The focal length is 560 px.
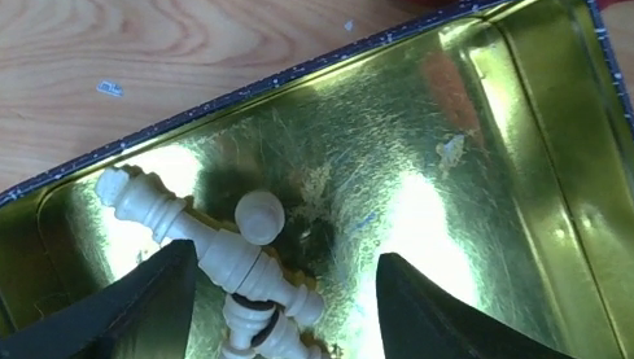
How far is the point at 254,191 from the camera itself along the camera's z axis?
18.4cm

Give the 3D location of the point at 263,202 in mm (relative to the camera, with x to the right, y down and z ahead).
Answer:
(-17, 8, 181)

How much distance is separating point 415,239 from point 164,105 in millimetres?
97

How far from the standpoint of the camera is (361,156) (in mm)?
189

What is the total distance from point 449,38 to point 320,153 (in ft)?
0.186

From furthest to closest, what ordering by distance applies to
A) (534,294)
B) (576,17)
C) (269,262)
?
(534,294) > (269,262) > (576,17)

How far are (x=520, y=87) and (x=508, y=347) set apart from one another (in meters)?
0.126

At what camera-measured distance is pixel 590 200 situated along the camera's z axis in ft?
0.571

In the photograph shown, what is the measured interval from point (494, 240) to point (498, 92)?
50 mm

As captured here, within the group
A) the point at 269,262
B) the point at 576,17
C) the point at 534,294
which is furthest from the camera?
the point at 534,294

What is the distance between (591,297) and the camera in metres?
0.192

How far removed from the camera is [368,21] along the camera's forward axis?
19.1 cm

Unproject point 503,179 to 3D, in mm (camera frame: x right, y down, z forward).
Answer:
(63, 0, 194)

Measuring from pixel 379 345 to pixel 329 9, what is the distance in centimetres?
11.6

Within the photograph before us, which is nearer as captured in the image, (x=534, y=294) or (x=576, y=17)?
(x=576, y=17)

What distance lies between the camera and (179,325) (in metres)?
0.126

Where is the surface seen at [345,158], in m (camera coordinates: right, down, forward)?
(0.009, -0.007, 0.189)

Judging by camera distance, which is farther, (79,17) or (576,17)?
(79,17)

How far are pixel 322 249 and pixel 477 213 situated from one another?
0.179 feet

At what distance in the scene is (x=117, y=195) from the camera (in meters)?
0.170

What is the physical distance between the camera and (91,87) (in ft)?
0.606

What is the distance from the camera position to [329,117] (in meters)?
0.187

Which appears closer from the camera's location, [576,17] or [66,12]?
[576,17]
